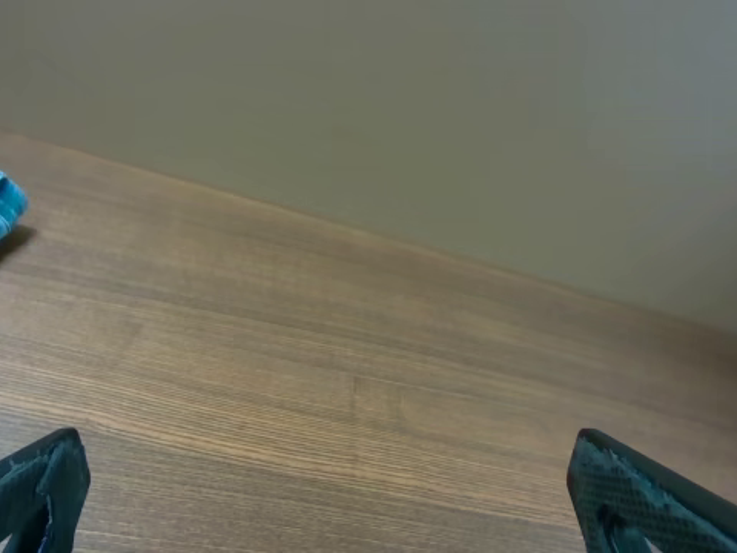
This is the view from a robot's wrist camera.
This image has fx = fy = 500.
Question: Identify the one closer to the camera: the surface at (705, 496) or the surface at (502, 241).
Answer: the surface at (705, 496)

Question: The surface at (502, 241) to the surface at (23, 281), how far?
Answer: roughly 20.7 in

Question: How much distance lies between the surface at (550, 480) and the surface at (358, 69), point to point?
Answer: roughly 16.7 in

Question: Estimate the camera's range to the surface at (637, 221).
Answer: roughly 25.7 in

